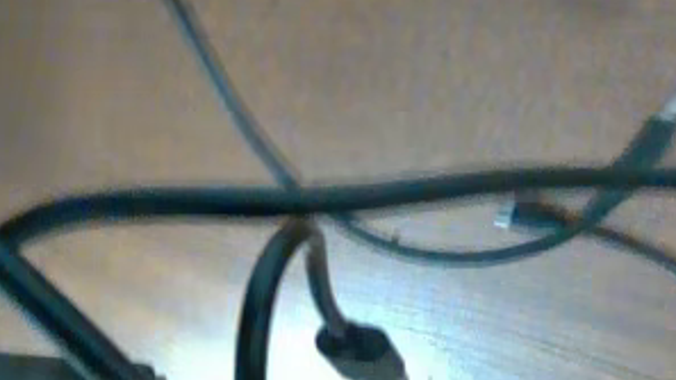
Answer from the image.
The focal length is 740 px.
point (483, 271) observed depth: 32.9cm
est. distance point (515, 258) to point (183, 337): 25.7cm
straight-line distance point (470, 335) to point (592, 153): 9.9cm
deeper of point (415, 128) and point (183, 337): Point (183, 337)
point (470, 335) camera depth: 33.7cm
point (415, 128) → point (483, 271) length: 7.3cm
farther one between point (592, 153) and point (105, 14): Point (105, 14)
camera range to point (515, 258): 31.9cm
